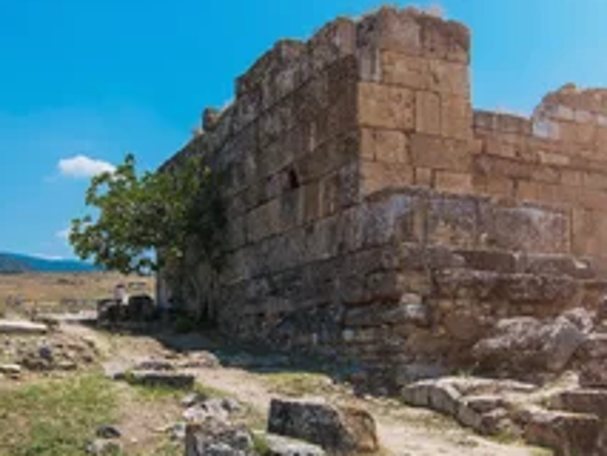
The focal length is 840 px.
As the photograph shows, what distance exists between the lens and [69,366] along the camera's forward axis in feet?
31.4

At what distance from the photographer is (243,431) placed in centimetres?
545

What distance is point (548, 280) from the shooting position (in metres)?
10.2

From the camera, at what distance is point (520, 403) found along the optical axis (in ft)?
26.3

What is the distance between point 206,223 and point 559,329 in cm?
801

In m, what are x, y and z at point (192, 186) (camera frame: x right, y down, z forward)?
(-2.10, -0.76, 15.72)

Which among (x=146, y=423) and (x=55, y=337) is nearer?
(x=146, y=423)

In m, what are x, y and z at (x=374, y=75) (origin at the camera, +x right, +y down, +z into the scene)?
(0.92, -2.01, 11.63)

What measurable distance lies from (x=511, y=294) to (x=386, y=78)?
3481 mm

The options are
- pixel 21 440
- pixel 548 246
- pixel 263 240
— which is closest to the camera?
pixel 21 440

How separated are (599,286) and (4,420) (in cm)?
728

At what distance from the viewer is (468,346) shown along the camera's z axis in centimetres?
984

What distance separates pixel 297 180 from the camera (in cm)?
1281

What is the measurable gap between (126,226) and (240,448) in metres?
10.9

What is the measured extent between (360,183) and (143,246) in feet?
20.0

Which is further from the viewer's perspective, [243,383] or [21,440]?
[243,383]

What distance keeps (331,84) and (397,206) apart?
261 centimetres

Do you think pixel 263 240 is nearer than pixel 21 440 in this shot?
No

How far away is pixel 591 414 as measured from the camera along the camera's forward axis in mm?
7735

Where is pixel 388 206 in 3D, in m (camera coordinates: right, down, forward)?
(1.00, -0.24, 10.22)

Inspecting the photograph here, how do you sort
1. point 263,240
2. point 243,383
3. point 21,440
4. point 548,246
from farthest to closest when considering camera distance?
point 263,240 → point 548,246 → point 243,383 → point 21,440

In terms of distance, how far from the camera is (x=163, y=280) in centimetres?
1866

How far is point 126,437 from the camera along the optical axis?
22.5 ft
